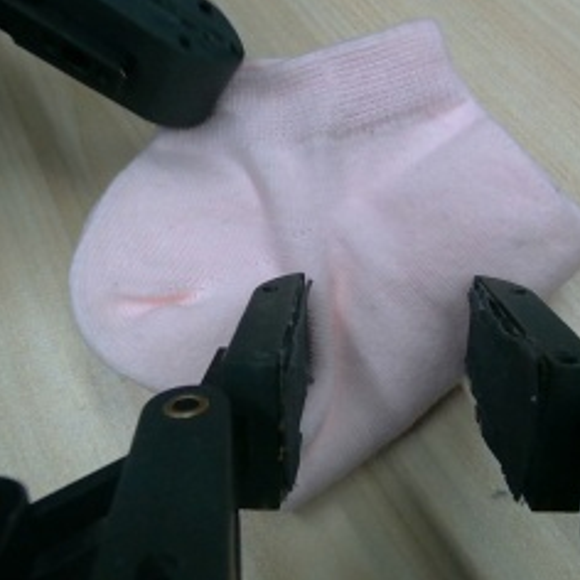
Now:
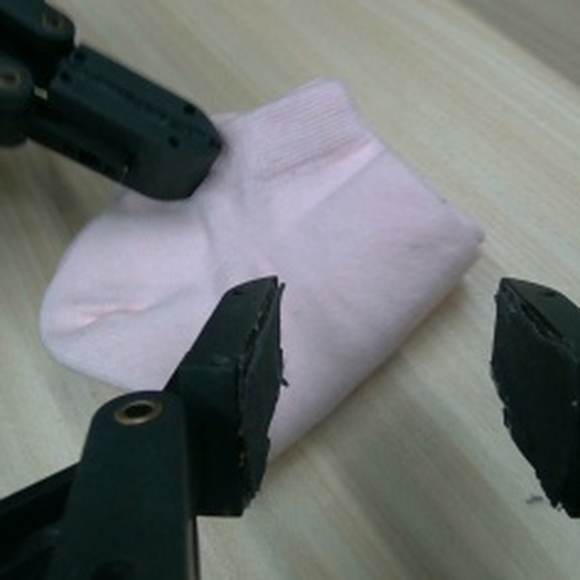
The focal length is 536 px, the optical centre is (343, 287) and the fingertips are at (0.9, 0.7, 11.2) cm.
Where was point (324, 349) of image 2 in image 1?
[407, 351]
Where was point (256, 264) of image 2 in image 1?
[328, 245]
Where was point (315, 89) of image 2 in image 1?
[406, 30]
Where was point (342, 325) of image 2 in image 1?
[428, 326]
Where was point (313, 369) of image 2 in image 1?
[394, 374]
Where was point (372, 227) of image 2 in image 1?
[475, 213]
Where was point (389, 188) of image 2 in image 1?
[494, 167]
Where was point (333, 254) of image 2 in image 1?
[420, 242]
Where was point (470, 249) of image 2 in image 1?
out of view
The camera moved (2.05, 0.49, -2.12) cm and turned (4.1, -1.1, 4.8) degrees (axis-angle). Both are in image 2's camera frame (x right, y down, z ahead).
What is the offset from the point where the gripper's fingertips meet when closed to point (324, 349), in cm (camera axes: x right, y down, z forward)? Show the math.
Same point in image 1: (407, 351)
Lens distortion: small
Without the rotation = (407, 351) rotated by (-4.1, 1.1, -4.8) degrees = (425, 384)
Disparity in x = 425 - 324 = 101 px
Pixels from centre = 425 - 343 = 82 px
Depth = (focal length * move right - pixels from centre * move ahead) / disparity = (536 * 2.05 - 82 * (-2.12)) / 101 = (1098.8 - (-173.84)) / 101 = 1272.64 / 101 = 12.6 cm
Right of the camera = (x - centre x) * depth / focal length = (324 - 343) * 12.6 / 536 = -0.4 cm
Down from the camera = (y - centre y) * depth / focal length = (349 - 287) * 12.6 / 536 = 1.5 cm
Offset = (right, down, depth) - fingertips = (-0.4, 1.5, 12.6) - (0.9, 0.7, 11.2) = (-1.3, 0.8, 1.4) cm
Between the fingers? maybe
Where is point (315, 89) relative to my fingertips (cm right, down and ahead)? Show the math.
Same point in image 1: (406, 30)
Lens distortion: small
Without the rotation = (406, 30) rotated by (-4.1, 1.1, -4.8) degrees = (395, 71)
Disparity in x = 395 - 315 = 80 px
Pixels from centre = 395 - 343 = 52 px
Depth = (focal length * move right - pixels from centre * move ahead) / disparity = (536 * 2.05 - 52 * (-2.12)) / 80 = (1098.8 - (-110.24)) / 80 = 1209.04 / 80 = 15.1 cm
Right of the camera = (x - centre x) * depth / focal length = (315 - 343) * 15.1 / 536 = -0.8 cm
Down from the camera = (y - centre y) * depth / focal length = (89 - 287) * 15.1 / 536 = -5.6 cm
Offset = (right, down, depth) - fingertips = (-0.8, -5.6, 15.1) - (0.9, 0.7, 11.2) = (-1.7, -6.3, 3.9) cm
Between the fingers? no
